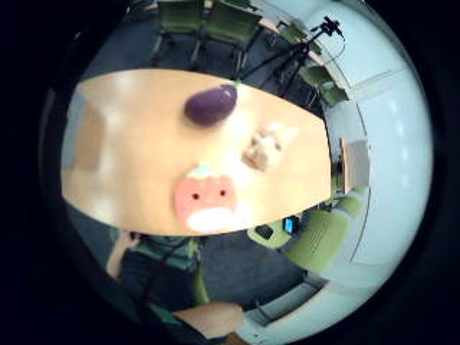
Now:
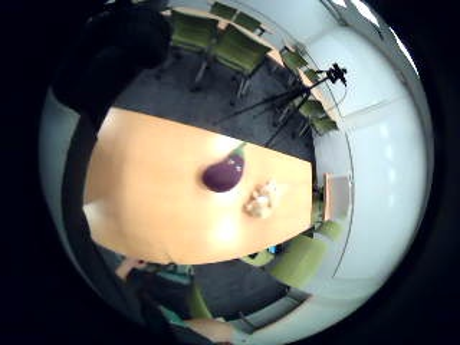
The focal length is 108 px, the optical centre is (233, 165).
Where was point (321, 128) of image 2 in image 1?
[330, 99]
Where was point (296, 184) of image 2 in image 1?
[310, 139]
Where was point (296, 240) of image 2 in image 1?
[315, 217]
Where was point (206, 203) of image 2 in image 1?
[193, 144]
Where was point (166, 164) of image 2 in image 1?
[149, 106]
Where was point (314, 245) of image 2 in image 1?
[335, 220]
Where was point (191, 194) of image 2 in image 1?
[175, 134]
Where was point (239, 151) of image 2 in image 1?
[231, 84]
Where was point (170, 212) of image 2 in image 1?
[150, 156]
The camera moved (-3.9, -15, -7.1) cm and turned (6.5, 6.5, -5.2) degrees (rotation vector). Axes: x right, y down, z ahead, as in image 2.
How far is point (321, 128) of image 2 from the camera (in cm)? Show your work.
In image 1: (330, 99)
Lens distortion: too large to triangulate
Depth by eye ≈ 169.1 cm
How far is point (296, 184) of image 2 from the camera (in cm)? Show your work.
In image 1: (310, 139)
Lens distortion: too large to triangulate
Depth by eye ≈ 56.1 cm
